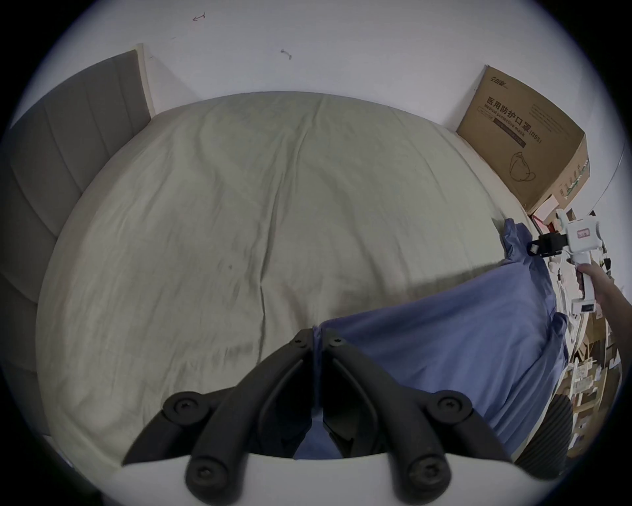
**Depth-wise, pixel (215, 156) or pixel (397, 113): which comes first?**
pixel (215, 156)

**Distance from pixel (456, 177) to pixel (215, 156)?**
50 cm

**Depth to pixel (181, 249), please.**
17 cm

